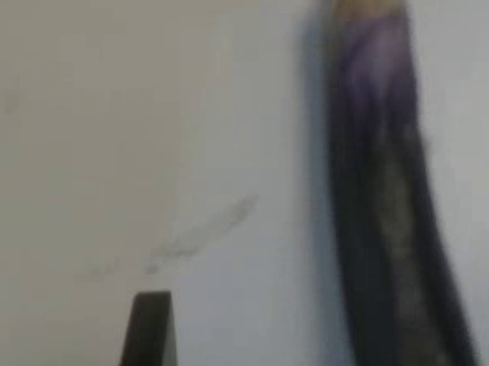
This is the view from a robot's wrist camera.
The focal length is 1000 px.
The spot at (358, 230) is 2.1 cm above the table.
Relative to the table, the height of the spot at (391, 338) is 2.9 cm.
